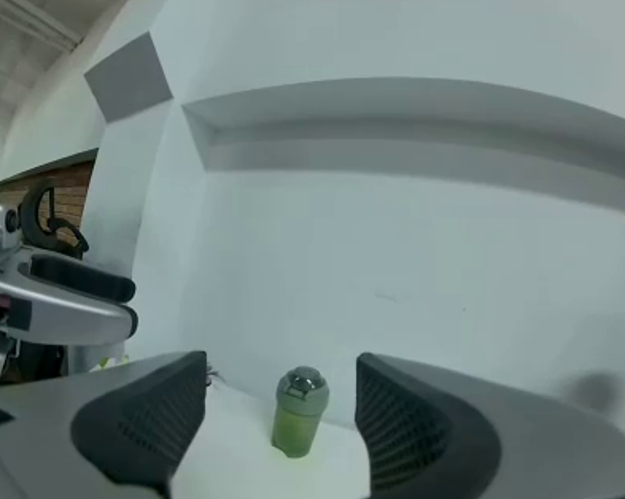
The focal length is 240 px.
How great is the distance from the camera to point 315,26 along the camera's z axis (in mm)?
468

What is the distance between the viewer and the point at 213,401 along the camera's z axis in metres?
0.46

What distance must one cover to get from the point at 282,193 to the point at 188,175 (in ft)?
0.97

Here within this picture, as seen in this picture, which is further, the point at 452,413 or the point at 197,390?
the point at 197,390

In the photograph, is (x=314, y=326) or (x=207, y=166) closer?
(x=314, y=326)

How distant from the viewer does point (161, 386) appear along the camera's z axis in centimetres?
6.0

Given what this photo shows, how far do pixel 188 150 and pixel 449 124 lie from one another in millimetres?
705

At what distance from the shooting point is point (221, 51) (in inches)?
21.10

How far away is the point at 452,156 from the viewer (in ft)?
1.70

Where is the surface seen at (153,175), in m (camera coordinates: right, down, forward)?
(-0.409, -0.191, 0.524)

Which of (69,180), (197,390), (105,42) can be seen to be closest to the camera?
(197,390)

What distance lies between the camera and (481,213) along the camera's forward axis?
0.49 meters

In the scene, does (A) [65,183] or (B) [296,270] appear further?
(A) [65,183]

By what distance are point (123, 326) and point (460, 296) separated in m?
0.58

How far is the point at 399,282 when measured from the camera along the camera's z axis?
1.734ft

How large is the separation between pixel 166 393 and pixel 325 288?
20.24 inches

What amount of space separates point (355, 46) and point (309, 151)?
279 mm

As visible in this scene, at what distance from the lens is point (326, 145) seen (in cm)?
59.8

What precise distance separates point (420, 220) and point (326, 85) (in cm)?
36.1

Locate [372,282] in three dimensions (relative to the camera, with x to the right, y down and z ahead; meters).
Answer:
(0.138, 0.074, 0.544)

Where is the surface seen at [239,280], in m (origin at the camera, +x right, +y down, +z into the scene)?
(-0.197, 0.086, 0.628)

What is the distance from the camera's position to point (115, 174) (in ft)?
1.87

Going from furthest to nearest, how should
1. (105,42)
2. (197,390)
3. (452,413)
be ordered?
(105,42) > (197,390) > (452,413)
